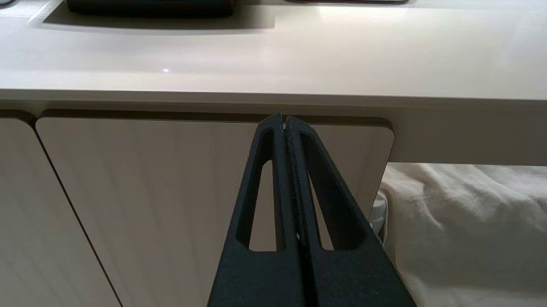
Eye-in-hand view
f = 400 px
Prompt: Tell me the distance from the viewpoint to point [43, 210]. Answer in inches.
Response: 21.7 in.

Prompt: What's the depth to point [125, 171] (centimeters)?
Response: 49.4 cm.

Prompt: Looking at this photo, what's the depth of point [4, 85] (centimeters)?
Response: 41.5 cm.

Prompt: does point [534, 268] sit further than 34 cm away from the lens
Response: Yes.

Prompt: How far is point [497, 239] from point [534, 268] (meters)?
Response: 0.099 m.

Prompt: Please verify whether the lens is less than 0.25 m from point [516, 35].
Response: No.

